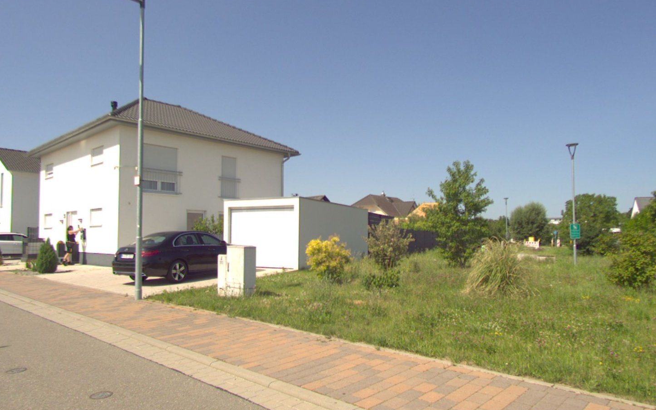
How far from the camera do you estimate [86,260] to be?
20135 mm

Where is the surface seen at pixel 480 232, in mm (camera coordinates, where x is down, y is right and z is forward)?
(1062, 6057, 18007)

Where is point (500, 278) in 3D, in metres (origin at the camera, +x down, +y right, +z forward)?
(1.52, 3.65, 9.57)

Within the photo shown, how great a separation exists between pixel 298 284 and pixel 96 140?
13162 millimetres

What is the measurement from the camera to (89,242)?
783 inches

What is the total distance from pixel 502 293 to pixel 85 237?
18203 mm

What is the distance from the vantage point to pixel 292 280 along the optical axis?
43.8 feet

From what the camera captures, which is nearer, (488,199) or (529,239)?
(488,199)

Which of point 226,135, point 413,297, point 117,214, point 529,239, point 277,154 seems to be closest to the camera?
point 413,297

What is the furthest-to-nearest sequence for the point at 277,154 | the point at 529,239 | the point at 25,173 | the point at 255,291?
the point at 529,239 > the point at 25,173 > the point at 277,154 > the point at 255,291

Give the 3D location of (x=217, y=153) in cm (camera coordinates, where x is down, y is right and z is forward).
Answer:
(-241, -531, 2169)

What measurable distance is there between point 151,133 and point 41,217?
35.7ft

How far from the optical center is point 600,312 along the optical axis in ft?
25.8

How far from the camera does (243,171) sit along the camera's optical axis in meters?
22.8

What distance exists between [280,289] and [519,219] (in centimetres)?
7674

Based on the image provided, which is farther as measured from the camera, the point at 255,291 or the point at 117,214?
the point at 117,214

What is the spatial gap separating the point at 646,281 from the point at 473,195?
24.6 ft

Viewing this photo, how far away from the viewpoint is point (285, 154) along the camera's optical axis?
2424 centimetres

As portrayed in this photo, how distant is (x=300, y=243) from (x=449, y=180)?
681cm

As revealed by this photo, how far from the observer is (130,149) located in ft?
60.9

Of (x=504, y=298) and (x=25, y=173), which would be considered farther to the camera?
(x=25, y=173)

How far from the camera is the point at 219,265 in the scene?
31.4 feet

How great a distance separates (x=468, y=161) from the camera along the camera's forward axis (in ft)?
60.5
